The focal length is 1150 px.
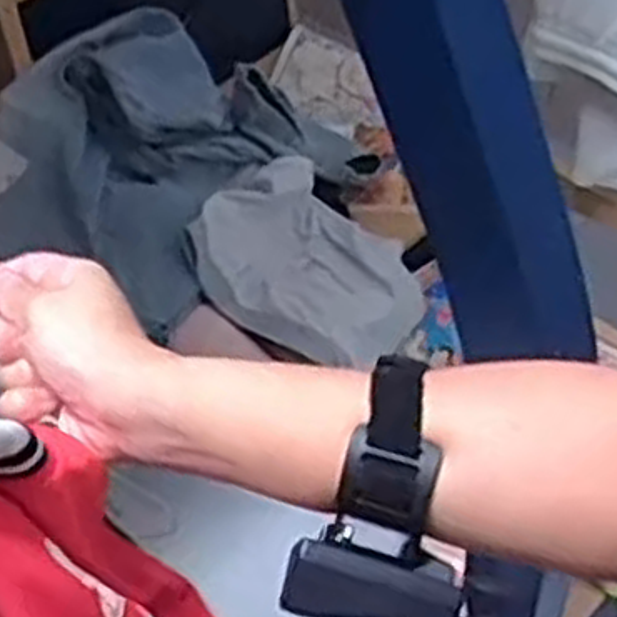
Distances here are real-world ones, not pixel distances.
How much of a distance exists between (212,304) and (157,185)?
15.7 cm

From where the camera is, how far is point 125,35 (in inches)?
48.53

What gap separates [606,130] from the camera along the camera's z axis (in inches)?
48.77

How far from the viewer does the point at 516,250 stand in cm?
80.1

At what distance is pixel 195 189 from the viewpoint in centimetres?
126.7

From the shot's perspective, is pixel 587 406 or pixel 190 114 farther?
pixel 190 114

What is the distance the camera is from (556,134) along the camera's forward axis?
1.28 metres

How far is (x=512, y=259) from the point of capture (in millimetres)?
807

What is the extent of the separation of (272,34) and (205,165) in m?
0.27

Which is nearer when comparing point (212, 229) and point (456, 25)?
point (456, 25)

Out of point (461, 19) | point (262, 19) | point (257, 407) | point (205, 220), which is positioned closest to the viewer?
point (257, 407)

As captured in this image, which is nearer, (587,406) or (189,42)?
(587,406)

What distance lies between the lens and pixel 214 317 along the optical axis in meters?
1.19

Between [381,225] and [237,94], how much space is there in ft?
0.73

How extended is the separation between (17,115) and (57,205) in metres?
0.13

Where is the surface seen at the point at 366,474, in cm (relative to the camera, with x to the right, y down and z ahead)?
(2.2, 6.4, 44.1)

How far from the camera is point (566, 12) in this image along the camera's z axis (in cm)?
115.3

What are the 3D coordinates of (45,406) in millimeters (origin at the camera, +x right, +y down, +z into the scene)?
(-116, 43, 498)

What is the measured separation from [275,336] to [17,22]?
0.43 m

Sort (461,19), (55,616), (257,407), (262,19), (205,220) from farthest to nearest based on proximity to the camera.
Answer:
(262,19), (205,220), (461,19), (257,407), (55,616)

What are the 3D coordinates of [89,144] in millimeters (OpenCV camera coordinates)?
(-241, -180, 1257)

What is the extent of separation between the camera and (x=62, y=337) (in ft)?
1.55

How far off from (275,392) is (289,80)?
107.8 centimetres
